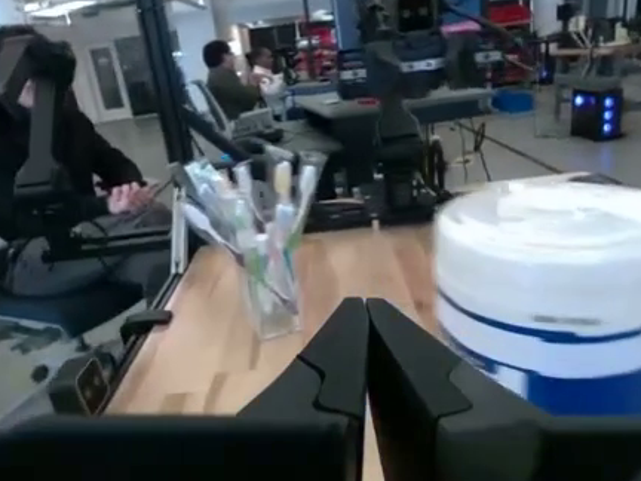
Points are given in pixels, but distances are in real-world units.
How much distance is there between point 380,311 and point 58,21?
4984 millimetres

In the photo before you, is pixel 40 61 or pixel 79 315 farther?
pixel 79 315

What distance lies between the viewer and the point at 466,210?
0.230m

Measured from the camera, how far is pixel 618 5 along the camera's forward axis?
4748 mm

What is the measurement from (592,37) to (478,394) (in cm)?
598.1

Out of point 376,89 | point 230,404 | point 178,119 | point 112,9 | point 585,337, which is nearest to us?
point 585,337

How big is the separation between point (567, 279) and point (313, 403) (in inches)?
5.89

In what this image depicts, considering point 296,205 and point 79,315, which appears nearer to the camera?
point 296,205

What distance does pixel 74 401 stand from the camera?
419mm

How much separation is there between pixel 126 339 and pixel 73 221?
0.375 metres

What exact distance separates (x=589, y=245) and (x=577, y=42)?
585.9 cm

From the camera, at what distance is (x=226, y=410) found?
438mm

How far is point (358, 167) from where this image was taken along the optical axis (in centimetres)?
123.1

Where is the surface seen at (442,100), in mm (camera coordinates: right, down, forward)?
(306, -351, 1199)

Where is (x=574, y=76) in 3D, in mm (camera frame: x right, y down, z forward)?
(2752, -1775, 5157)

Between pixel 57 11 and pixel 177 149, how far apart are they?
426.5cm

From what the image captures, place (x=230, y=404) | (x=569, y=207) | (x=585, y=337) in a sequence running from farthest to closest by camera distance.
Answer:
1. (x=230, y=404)
2. (x=569, y=207)
3. (x=585, y=337)

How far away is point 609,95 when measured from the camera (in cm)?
463.8

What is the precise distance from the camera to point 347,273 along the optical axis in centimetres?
67.8

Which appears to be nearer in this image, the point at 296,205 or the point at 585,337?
the point at 585,337

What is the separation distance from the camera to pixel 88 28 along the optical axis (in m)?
4.177

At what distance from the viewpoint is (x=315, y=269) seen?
0.702m

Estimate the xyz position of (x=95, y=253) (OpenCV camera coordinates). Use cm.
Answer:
(-40.8, 2.3, 86.8)
